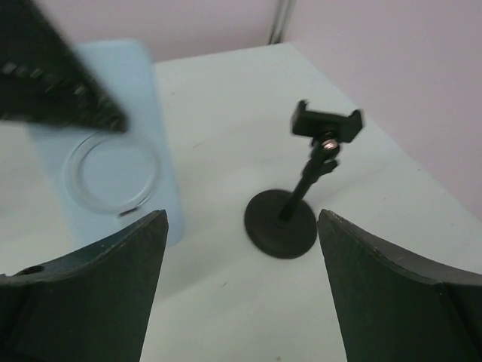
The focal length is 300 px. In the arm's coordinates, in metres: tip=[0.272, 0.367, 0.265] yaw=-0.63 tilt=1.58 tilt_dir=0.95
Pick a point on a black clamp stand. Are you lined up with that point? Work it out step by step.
Black clamp stand: at (280, 220)
Going straight down, the gripper lands at: (202, 332)
Gap right in the picture ≈ 0.096 m
Gap up in the picture ≈ 0.148 m
Picture right, in the arm's axes = (cos(yaw), sin(yaw)) = (cos(-0.63), sin(-0.63)) = (0.808, -0.589)
Picture up, in the arm's axes = (-sin(yaw), cos(yaw)) = (0.589, 0.808)
Move = gap right × picture right + gap up × picture up = 0.096 × (0.808, -0.589) + 0.148 × (0.589, 0.808) = (0.165, 0.063) m
New position = tip + move = (0.272, 0.367) + (0.165, 0.063) = (0.437, 0.430) m
Distance to move = √(0.165² + 0.063²) = 0.177 m
Lined up (within 0.02 m)? 0.177 ≥ 0.02, so no
